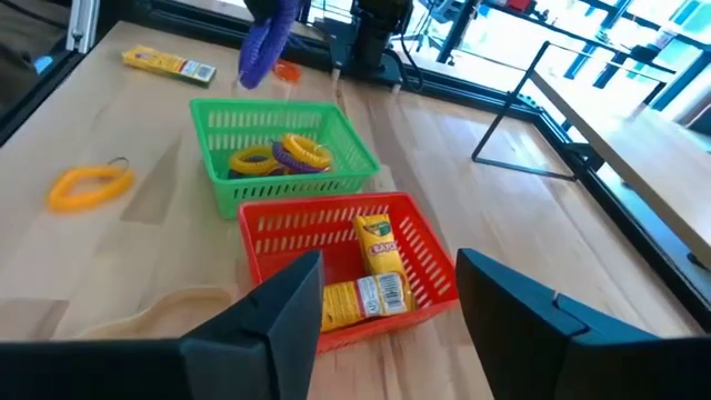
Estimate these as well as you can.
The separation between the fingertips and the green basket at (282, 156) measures 0.240m.
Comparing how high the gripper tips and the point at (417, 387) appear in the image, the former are higher.
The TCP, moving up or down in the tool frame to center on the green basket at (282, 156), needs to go 0.022m down.
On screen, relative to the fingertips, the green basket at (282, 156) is higher.
